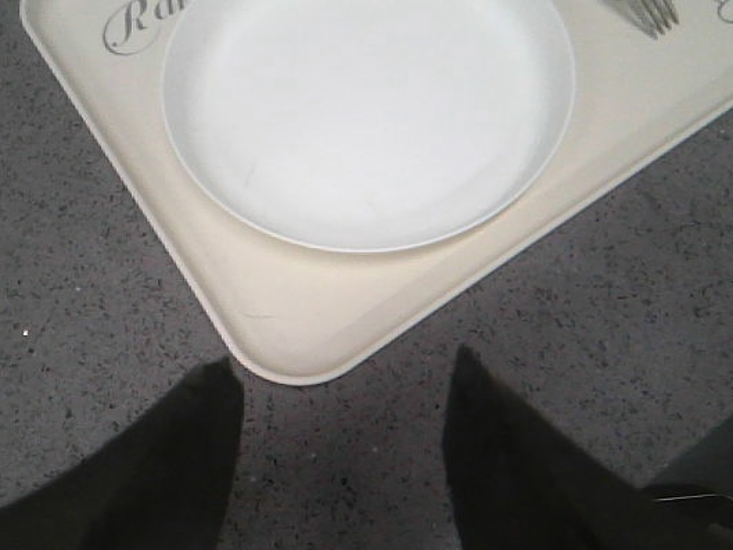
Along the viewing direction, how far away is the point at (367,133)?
~31.2 centimeters
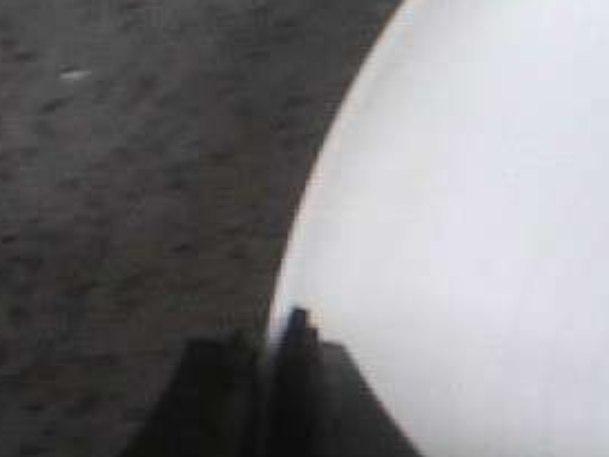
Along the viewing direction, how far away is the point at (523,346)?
~16.6 centimeters
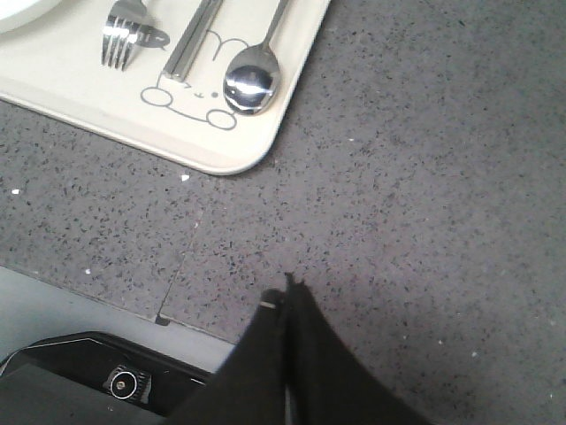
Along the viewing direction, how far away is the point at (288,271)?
~26.4 centimeters
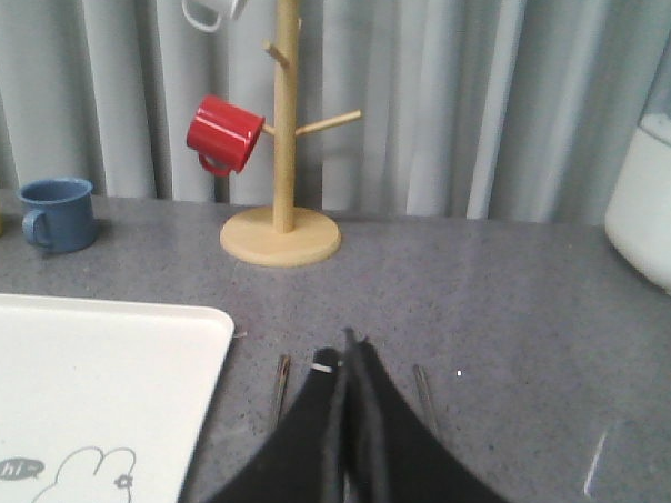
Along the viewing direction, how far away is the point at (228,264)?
~61.7 centimeters
